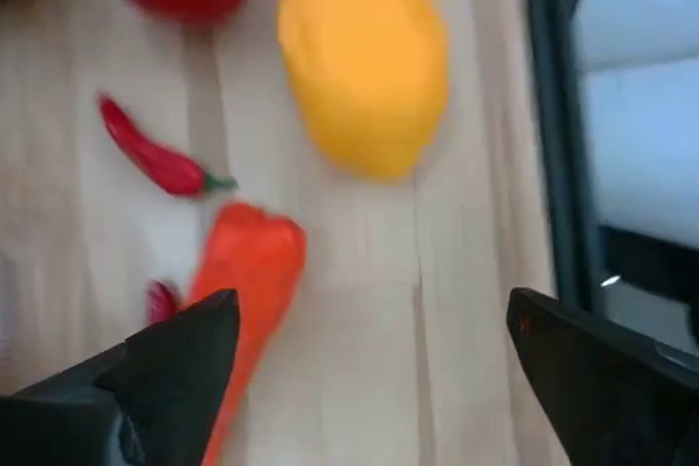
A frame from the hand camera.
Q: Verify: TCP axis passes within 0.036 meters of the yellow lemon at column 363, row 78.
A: Nope.
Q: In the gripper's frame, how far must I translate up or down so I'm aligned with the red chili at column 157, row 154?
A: 0.031 meters up.
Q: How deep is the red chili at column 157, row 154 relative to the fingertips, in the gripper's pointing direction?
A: 0.062 meters.
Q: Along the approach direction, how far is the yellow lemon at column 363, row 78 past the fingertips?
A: 0.036 meters.
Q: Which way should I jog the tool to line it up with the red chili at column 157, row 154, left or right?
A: Left.
